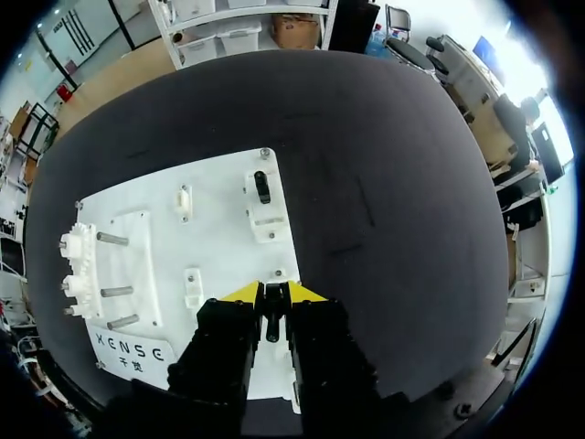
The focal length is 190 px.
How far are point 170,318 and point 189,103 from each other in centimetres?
26.1

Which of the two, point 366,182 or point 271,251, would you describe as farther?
point 366,182

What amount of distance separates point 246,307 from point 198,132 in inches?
7.90

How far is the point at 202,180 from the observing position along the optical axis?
0.177 meters

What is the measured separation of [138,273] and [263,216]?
13.9cm

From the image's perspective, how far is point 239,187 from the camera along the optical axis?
0.576 ft

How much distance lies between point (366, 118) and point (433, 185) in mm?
127

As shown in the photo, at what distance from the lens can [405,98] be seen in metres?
0.236

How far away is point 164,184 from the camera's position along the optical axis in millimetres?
174

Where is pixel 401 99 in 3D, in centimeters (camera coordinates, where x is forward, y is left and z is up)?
(23.4, -19.9, 19.1)

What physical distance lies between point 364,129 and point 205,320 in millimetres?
247

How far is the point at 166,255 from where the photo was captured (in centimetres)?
15.7

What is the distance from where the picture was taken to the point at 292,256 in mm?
162

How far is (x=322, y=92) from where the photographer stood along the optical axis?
22.2 cm

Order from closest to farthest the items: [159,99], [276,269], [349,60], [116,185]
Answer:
[276,269] < [116,185] < [159,99] < [349,60]

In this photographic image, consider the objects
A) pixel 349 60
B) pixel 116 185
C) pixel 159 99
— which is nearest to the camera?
pixel 116 185

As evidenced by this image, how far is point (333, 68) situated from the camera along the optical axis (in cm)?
24.1

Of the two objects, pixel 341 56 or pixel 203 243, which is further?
pixel 341 56

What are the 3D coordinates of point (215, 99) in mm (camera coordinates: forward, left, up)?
(214, 88, 152)

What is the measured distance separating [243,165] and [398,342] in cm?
25.2

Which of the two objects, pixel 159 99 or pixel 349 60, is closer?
pixel 159 99

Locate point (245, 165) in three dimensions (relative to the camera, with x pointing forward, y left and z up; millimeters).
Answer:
(181, 35, 47)

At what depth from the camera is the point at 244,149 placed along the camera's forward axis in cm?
19.5
